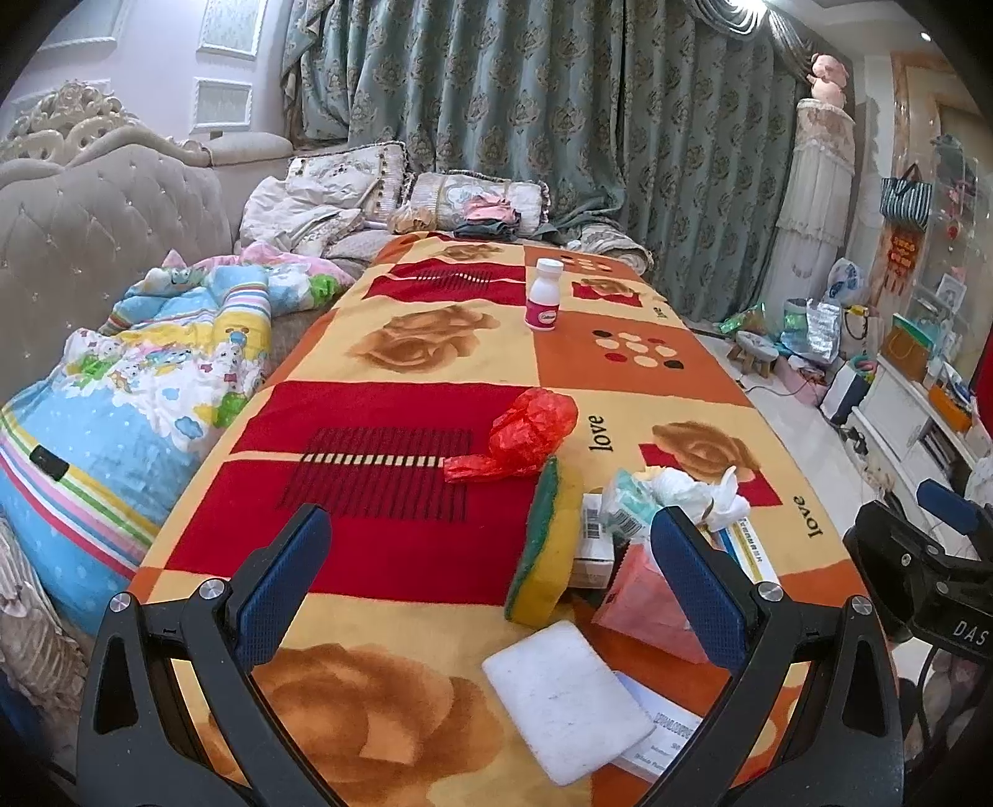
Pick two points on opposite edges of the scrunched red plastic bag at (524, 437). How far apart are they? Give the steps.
Real size ≈ 11.0 cm
Edges: (475, 481), (570, 397)
Apparent size = √((570 - 475)² + (481 - 397)²) = 127 px
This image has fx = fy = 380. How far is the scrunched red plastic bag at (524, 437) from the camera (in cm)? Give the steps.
Depth = focal length · real size / apparent size = 380 · 11.0 / 127 = 32.9 cm
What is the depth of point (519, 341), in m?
0.54
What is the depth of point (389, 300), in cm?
61.5
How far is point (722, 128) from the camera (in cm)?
150.5
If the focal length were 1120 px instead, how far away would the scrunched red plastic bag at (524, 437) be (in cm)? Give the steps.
Depth = focal length · real size / apparent size = 1120 · 11.0 / 127 = 97.0 cm
